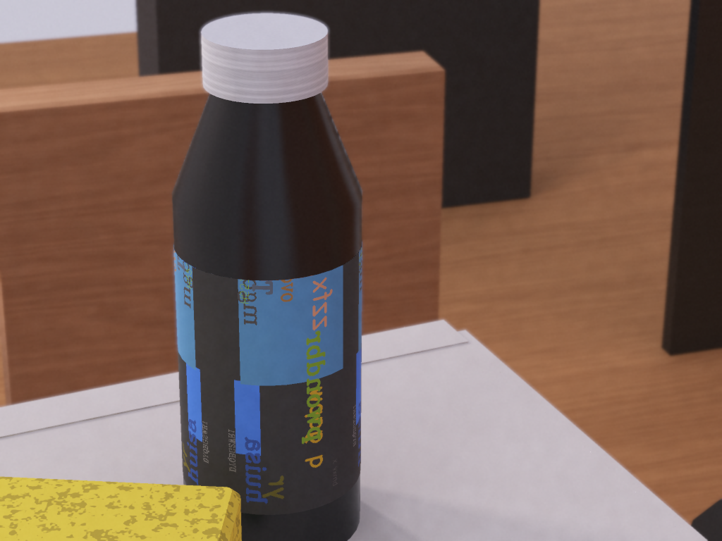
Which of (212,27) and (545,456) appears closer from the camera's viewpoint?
(212,27)

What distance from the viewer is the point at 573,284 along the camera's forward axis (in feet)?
11.534

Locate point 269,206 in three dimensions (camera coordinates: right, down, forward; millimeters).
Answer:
(-21, -15, 420)

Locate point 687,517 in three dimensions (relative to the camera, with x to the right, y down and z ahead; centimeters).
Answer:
(49.9, 37.8, 274.4)

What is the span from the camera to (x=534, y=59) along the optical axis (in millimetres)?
3790

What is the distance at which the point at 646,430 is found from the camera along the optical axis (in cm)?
299.1

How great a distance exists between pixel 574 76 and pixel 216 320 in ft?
14.258

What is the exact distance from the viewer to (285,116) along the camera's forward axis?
42.0cm

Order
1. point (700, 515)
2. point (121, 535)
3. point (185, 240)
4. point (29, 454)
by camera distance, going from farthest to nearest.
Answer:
point (700, 515) > point (29, 454) > point (185, 240) > point (121, 535)

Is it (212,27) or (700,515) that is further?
(700,515)

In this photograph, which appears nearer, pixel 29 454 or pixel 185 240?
pixel 185 240

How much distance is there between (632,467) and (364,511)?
2.448 meters

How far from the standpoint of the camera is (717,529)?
0.756 meters

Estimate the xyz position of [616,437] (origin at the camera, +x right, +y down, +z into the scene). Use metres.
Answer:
(0.422, 0.276, 2.968)

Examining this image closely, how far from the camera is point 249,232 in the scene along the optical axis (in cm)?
42.1

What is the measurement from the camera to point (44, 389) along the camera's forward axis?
6.172ft

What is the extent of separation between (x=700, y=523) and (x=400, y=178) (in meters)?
1.171

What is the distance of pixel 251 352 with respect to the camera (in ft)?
1.425

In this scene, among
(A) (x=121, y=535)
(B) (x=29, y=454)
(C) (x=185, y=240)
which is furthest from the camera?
(B) (x=29, y=454)

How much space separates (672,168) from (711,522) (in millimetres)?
3409

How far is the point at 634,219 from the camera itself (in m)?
3.822

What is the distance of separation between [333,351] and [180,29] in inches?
123.75

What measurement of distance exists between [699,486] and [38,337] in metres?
1.329
